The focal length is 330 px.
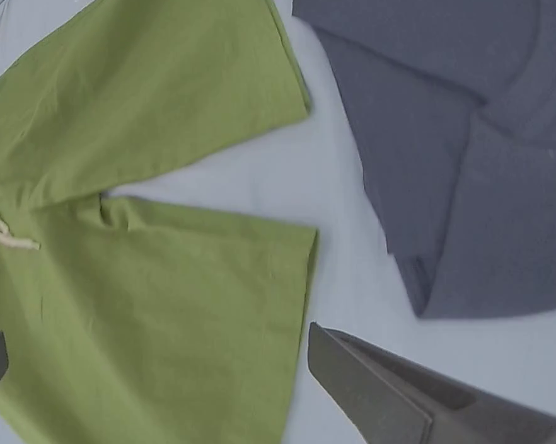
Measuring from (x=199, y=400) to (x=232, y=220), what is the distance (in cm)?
12.0

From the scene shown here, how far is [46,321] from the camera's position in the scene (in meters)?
0.248

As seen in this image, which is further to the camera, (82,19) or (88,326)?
(82,19)

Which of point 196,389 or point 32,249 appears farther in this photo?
point 32,249

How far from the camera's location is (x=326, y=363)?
96mm

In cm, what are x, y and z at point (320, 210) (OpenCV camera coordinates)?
(2.5, -0.7, 20.3)

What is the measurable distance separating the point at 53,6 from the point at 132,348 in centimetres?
49.0

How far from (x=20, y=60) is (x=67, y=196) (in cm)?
30.5

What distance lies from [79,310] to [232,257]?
0.425ft

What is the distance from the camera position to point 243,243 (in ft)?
0.653

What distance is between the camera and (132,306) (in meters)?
0.228

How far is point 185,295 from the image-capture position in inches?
8.50

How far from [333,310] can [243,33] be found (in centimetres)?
20.0

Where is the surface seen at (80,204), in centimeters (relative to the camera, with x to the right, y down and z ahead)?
(-17.1, -1.2, 25.1)

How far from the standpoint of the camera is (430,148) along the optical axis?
0.180 m

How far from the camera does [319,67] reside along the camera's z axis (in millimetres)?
212

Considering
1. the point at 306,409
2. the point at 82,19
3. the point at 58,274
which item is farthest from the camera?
the point at 82,19

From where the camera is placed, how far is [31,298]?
0.256 metres

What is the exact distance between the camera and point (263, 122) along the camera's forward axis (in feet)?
0.698

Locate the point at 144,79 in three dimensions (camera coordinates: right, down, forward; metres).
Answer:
(-0.108, -0.123, 0.245)

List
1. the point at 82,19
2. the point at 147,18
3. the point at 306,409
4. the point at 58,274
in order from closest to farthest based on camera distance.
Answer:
1. the point at 306,409
2. the point at 58,274
3. the point at 147,18
4. the point at 82,19

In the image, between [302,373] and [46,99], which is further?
[46,99]

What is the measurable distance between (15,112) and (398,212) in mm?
431
